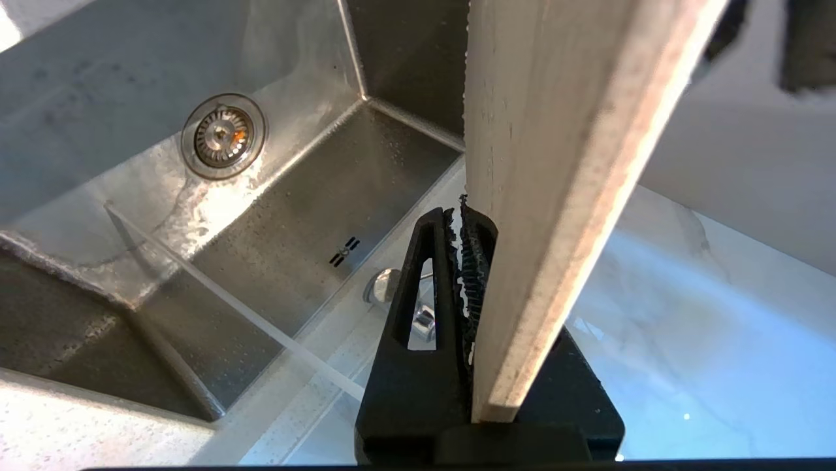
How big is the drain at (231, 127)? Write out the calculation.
Real size ~ 11.6 cm
Edges: (191, 168), (255, 104)
Size in the image = sqrt((255 - 191)**2 + (168 - 104)**2) = 91 px
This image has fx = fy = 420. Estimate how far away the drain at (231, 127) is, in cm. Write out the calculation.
Distance from the camera = focal length * real size / size in the image = 420 * 11.6 / 91 = 53.5 cm
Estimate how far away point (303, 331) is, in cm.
52.7
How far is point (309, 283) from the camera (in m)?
0.557
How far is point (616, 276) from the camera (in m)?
0.638
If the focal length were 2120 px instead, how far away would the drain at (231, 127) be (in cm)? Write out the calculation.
Distance from the camera = focal length * real size / size in the image = 2120 * 11.6 / 91 = 270.2 cm
